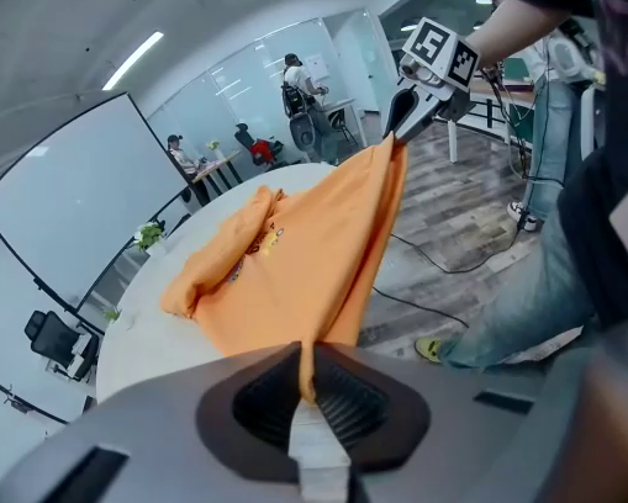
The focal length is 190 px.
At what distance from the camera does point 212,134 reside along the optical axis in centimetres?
301.6

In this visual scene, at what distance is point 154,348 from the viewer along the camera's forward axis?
276 millimetres

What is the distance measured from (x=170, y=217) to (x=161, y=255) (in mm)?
3956

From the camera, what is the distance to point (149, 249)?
0.56 meters

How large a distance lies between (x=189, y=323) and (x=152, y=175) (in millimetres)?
1326

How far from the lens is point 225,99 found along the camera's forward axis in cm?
267.0

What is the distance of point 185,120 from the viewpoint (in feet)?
8.91

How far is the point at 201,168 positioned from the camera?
2.75m

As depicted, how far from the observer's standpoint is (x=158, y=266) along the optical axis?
0.57 metres

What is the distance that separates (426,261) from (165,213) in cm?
460.3

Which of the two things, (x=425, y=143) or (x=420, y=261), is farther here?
(x=425, y=143)

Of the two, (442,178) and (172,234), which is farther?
(442,178)

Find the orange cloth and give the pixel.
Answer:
[315, 253]

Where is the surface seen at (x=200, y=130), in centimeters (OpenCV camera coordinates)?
(-219.7, -241.0, 290.3)

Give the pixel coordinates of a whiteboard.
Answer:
(69,199)

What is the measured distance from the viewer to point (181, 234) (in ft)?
2.32

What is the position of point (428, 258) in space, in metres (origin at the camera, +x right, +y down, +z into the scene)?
(0.697, 0.040, 1.040)

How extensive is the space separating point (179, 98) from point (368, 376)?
4579mm

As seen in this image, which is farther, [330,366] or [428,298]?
[428,298]
